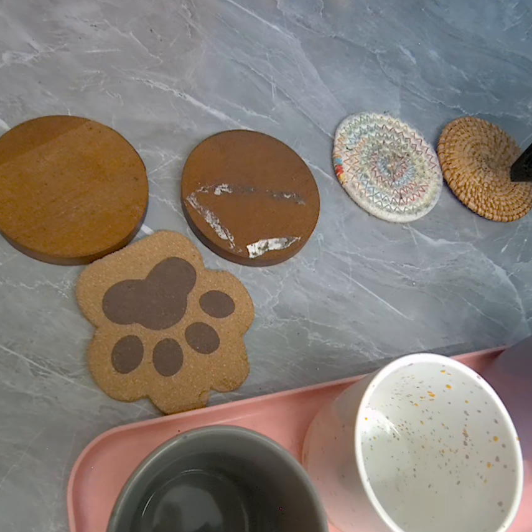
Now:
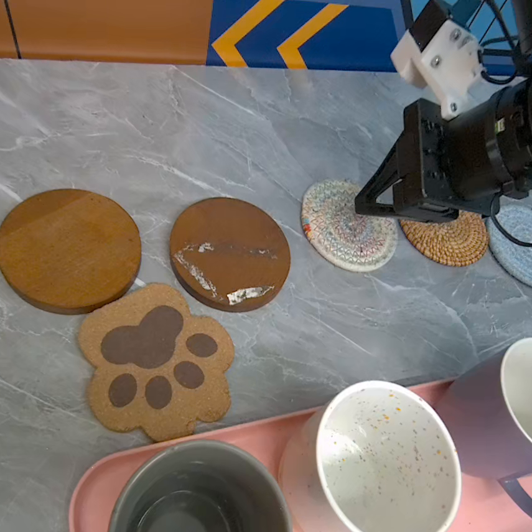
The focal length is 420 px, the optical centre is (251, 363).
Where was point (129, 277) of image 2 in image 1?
[134, 223]
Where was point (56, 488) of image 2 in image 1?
[53, 463]
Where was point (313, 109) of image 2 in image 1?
[349, 26]
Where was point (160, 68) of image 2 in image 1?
out of view
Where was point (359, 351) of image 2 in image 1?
[395, 314]
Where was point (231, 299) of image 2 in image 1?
[251, 251]
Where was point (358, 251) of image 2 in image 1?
[396, 197]
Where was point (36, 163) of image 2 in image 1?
[26, 84]
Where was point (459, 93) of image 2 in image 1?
moved
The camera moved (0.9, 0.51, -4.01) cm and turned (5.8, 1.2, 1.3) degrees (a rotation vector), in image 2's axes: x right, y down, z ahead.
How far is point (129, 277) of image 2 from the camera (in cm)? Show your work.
In image 1: (134, 223)
Lens distortion: small, but non-square pixels can throw off triangulation
Depth by eye ≈ 34.0 cm
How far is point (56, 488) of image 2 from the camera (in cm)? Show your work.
In image 1: (53, 463)
Lens distortion: small, but non-square pixels can throw off triangulation
Depth by eye ≈ 28.2 cm
